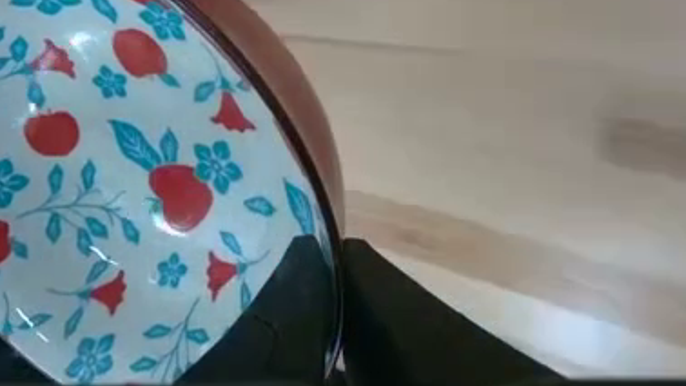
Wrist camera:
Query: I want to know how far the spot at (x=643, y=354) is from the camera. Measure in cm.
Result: approximately 31.0 cm
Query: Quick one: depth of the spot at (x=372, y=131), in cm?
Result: approximately 32.3 cm
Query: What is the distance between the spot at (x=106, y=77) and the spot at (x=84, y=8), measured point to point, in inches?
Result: approximately 0.7 in
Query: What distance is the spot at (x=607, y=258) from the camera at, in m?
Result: approximately 0.290 m
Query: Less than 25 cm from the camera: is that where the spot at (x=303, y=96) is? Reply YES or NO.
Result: YES
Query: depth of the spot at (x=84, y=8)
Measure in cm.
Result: approximately 12.7 cm
